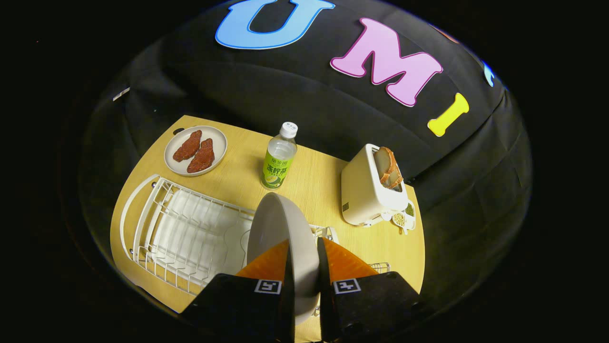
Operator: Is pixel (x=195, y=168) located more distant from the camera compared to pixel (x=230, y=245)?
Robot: Yes
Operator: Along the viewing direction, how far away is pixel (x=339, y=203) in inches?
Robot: 17.5 inches
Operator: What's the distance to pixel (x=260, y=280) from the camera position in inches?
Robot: 2.6 inches
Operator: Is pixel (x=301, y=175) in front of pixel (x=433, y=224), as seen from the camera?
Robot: Yes
